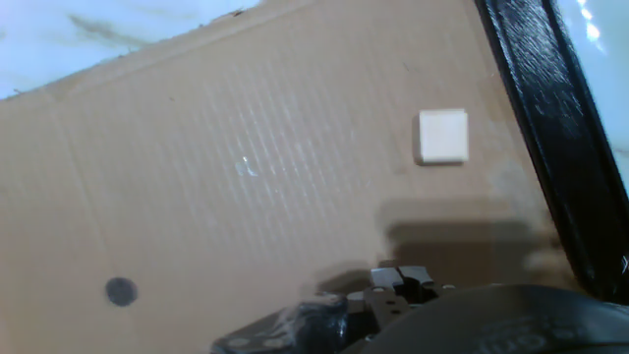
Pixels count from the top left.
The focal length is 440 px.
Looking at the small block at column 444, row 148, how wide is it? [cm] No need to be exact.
3 cm
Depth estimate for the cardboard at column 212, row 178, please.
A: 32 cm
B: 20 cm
A
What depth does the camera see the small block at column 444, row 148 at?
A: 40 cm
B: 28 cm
B
